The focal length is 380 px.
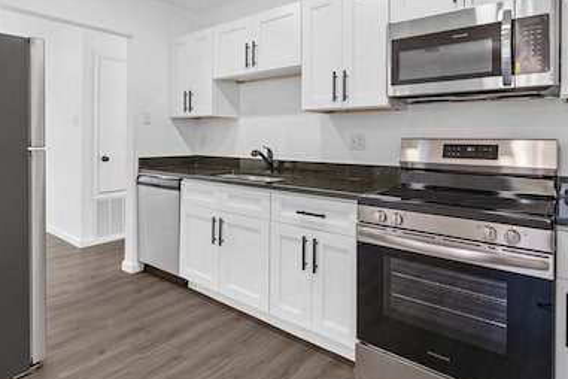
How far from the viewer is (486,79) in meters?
1.86

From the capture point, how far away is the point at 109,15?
322 cm

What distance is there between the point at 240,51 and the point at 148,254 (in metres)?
1.95

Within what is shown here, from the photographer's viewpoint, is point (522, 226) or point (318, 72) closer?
point (522, 226)

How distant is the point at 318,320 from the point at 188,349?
79 cm

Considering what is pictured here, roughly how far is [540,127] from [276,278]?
1.75 metres

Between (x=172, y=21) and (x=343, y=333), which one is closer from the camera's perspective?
(x=343, y=333)

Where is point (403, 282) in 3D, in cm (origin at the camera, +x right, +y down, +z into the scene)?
(56, 43, 188)

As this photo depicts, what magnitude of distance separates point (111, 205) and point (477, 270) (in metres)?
4.12

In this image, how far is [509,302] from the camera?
5.20 ft

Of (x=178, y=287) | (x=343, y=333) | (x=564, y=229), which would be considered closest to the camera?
(x=564, y=229)

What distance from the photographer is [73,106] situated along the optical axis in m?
4.36

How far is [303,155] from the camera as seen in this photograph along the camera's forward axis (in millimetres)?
3150

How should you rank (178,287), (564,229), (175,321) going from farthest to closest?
(178,287), (175,321), (564,229)

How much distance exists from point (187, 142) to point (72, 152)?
1528mm

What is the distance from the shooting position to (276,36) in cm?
280

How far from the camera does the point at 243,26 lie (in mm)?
2997

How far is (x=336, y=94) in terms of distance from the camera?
8.18ft

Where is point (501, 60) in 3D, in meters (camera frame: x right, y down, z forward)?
(1.05, -0.63, 1.80)

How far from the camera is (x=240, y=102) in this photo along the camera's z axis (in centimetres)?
355

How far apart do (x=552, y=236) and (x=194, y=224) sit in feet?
7.56

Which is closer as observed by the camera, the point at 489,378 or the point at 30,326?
the point at 489,378

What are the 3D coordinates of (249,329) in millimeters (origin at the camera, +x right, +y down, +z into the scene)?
(-227, 897, 2640)
